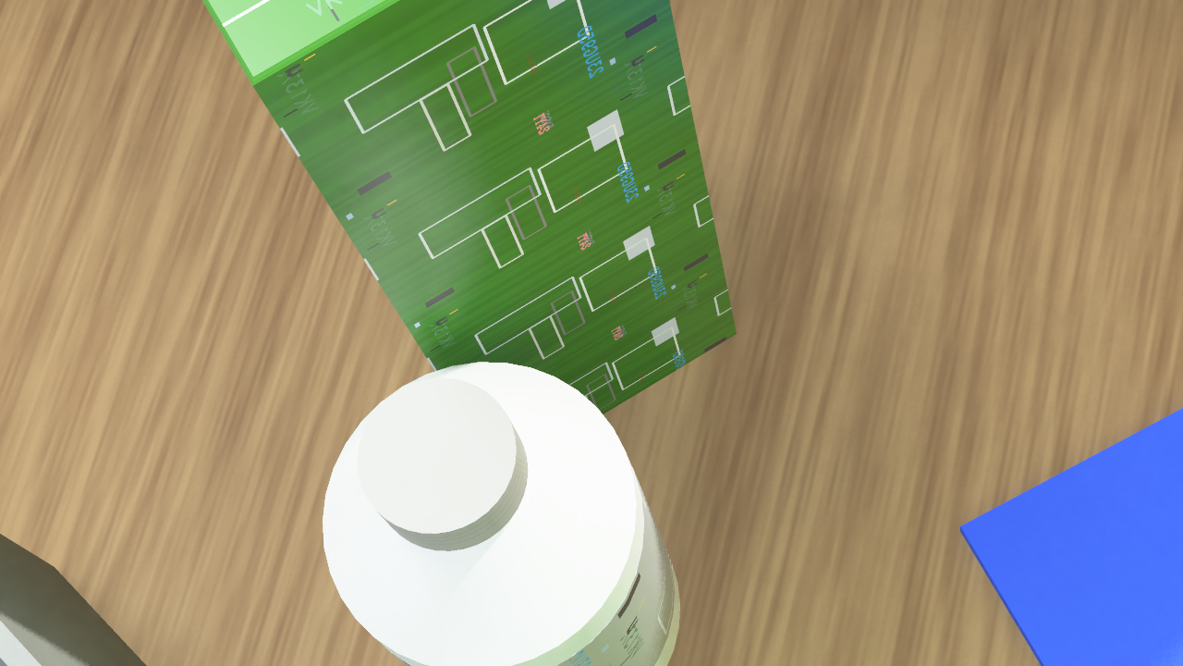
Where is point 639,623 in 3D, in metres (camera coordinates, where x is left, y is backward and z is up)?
(-0.010, -0.428, -0.063)

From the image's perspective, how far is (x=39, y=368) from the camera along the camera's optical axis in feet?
1.74

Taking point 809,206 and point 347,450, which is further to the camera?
point 809,206

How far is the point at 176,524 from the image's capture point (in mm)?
509

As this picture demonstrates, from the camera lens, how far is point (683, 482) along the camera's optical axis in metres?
0.49

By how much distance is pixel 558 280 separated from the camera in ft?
1.38

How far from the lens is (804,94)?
52.7cm

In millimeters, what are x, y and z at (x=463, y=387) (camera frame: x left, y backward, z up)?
(24, -369, -10)

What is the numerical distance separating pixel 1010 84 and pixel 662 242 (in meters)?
0.14

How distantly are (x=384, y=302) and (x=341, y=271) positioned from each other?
0.61 inches

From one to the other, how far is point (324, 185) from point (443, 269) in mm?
54

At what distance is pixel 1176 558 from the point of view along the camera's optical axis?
1.532ft

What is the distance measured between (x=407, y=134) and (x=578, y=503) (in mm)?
87

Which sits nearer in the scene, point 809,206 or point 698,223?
point 698,223

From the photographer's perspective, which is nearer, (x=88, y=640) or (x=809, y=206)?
(x=88, y=640)

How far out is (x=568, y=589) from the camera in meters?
0.39

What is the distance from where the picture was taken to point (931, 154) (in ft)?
1.69
